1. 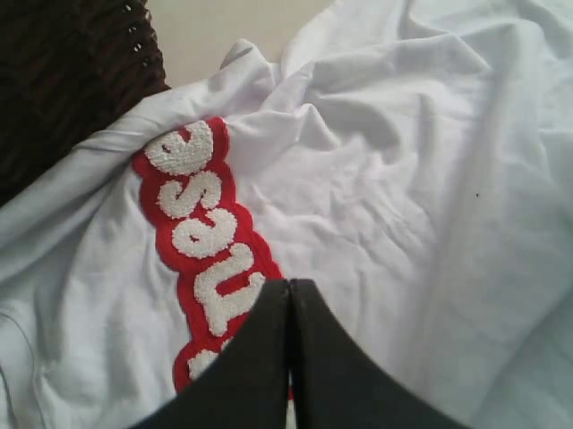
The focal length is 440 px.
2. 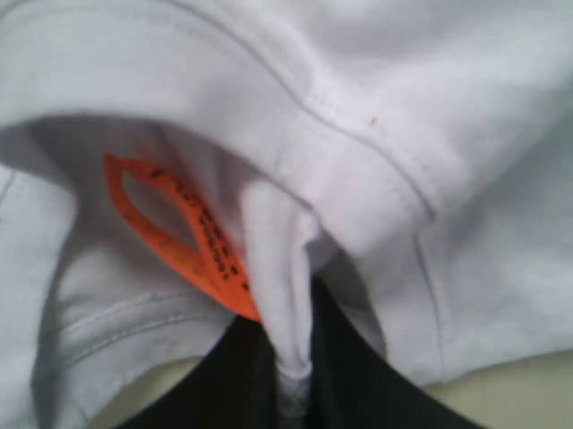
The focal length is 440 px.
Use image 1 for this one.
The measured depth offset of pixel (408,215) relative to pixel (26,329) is 4 cm.
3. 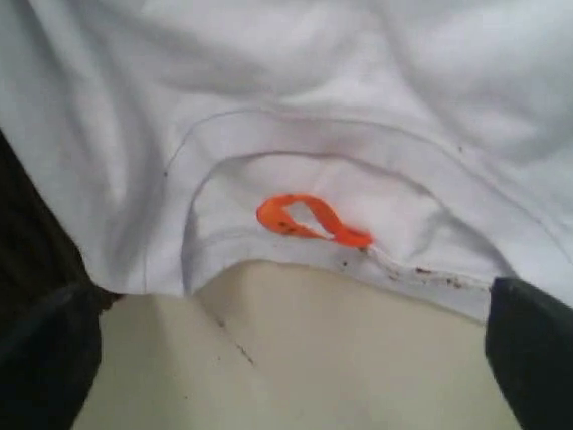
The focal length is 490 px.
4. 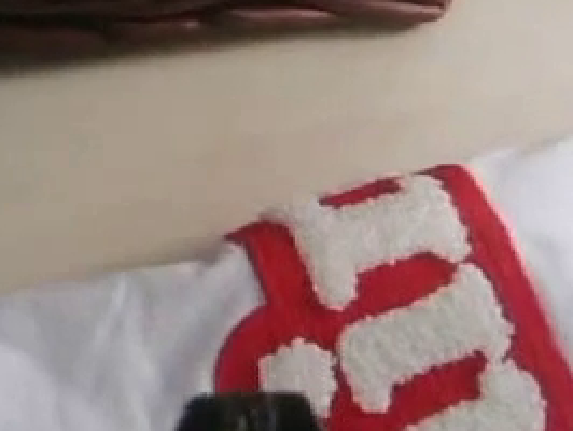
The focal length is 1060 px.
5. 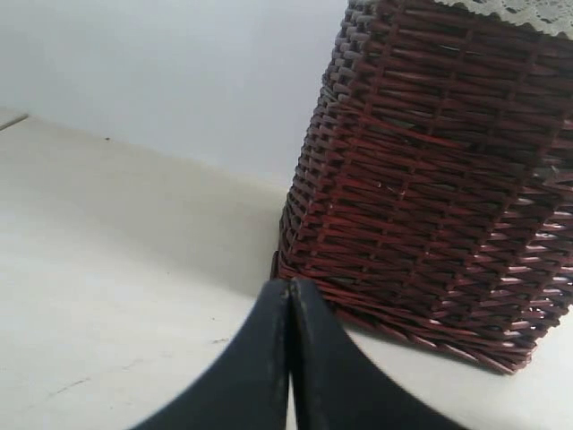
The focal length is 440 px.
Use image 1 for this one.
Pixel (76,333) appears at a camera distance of 25 cm.
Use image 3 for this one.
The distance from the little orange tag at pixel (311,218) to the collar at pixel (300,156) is 3 cm.
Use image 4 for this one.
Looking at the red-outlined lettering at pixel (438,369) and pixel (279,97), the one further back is pixel (279,97).
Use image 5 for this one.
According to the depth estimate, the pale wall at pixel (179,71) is 63 cm from the camera.
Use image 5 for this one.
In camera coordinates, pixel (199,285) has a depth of 44 cm.
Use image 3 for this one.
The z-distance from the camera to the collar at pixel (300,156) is 20 cm.
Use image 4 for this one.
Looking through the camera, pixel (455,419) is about 26 cm away.
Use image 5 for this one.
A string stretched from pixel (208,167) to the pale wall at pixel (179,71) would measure 15 cm.
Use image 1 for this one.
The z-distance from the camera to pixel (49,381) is 24 cm.
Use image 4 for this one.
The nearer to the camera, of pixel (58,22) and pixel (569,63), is pixel (58,22).
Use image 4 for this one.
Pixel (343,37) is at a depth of 34 cm.
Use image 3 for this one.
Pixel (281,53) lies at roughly 18 cm from the camera.
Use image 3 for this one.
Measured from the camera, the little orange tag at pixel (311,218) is 21 cm away.
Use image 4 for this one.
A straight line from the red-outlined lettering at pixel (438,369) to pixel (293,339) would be 4 cm long.
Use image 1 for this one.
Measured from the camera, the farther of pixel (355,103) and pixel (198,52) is pixel (198,52).
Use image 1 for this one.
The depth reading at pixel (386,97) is 34 cm.
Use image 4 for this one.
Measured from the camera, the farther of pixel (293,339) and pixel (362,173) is pixel (362,173).
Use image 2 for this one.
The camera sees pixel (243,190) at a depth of 11 cm.
